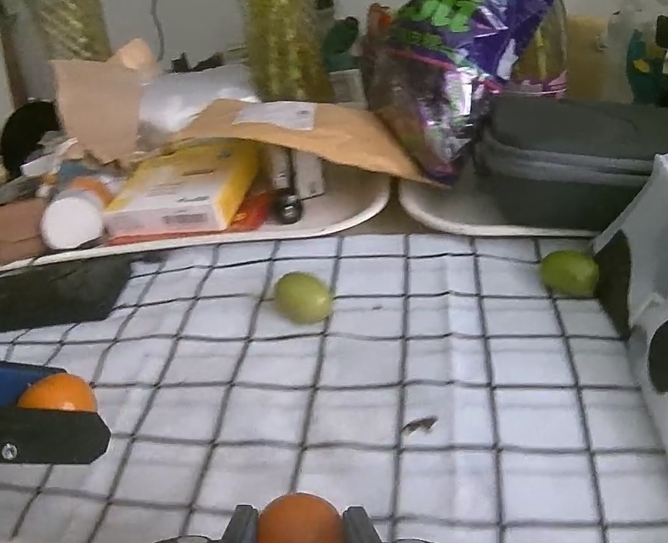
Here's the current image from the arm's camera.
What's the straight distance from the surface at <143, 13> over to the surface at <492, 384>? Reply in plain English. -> The surface at <143, 13> and the surface at <492, 384> are 104.0 centimetres apart.
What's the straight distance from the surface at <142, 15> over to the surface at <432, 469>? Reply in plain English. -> The surface at <142, 15> and the surface at <432, 469> are 107.2 centimetres apart.
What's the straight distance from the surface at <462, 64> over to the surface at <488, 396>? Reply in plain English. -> The surface at <462, 64> and the surface at <488, 396> are 25.8 centimetres apart.
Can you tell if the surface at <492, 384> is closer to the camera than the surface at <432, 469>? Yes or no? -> No
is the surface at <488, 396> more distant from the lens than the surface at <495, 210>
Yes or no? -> No
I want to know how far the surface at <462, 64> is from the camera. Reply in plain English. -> The distance from the camera to the surface at <462, 64> is 39.6 centimetres.
